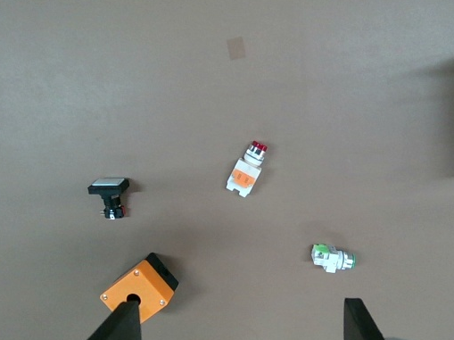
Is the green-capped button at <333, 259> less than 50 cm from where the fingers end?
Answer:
Yes
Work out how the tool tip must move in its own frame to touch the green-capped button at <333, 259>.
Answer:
Right: 11.1 cm, down: 9.3 cm, forward: 35.0 cm
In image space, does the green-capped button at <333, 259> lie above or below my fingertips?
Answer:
Above
